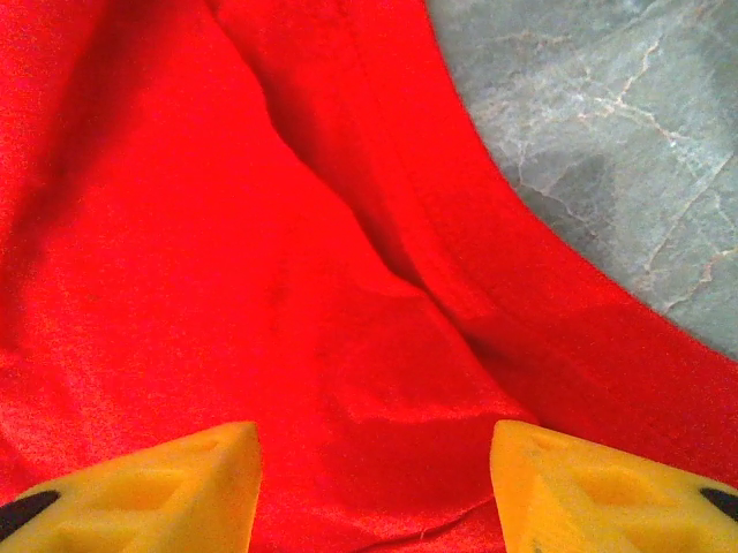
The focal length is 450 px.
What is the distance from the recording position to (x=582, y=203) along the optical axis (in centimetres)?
10.1

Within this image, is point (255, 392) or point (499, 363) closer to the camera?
point (499, 363)

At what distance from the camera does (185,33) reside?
12.0 cm

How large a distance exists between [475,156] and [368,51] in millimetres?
36

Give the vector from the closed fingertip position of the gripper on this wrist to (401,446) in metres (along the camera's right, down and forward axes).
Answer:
(0.007, 0.011, 0.026)

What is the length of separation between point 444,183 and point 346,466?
0.266 ft

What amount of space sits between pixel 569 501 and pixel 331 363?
2.87 inches

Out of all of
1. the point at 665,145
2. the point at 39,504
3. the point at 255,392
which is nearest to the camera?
the point at 39,504

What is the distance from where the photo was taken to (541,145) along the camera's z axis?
102mm

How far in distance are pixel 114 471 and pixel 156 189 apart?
86 mm

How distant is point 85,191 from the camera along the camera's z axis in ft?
0.445

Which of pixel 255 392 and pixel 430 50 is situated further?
pixel 255 392

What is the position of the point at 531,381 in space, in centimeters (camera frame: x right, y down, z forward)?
(3.7, 2.6, 10.7)

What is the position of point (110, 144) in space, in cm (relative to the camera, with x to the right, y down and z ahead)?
(-7.7, -3.7, 13.0)

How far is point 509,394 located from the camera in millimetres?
108

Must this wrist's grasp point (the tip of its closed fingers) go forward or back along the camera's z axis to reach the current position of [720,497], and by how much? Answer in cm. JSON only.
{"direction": "back", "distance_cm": 3.2}

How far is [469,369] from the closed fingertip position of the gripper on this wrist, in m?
0.030

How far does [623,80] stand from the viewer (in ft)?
0.310

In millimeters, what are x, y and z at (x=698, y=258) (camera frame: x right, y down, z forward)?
(69, -3, 95)

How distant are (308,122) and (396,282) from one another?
0.151ft

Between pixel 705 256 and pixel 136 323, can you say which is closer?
pixel 705 256

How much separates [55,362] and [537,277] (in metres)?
0.155

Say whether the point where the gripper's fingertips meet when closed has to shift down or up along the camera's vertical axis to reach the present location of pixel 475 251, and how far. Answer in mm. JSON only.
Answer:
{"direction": "up", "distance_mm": 40}

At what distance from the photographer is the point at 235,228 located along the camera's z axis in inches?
4.90

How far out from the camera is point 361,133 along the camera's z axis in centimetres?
11.0

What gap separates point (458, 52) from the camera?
0.343 ft

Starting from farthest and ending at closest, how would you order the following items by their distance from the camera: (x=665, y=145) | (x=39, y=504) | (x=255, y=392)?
(x=255, y=392) → (x=665, y=145) → (x=39, y=504)
